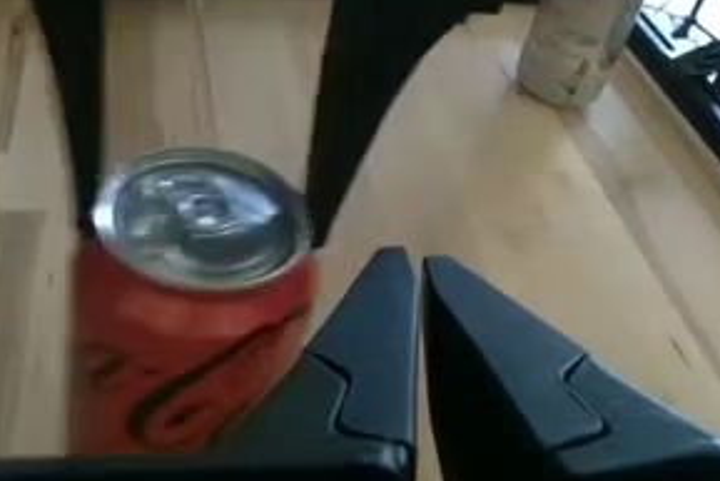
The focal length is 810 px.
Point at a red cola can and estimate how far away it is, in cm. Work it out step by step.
Location: (198, 270)
Opposite edges: (73, 301), (309, 306)
Size in the image = sqrt((309 - 73)^2 + (306 - 301)^2) = 236 px
Actual size: about 5.9 cm
Depth = focal length * actual size / size in the image = 810 * 5.9 / 236 = 20.2 cm
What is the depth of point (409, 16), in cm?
19.3
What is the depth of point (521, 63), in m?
0.520
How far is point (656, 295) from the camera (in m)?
0.399
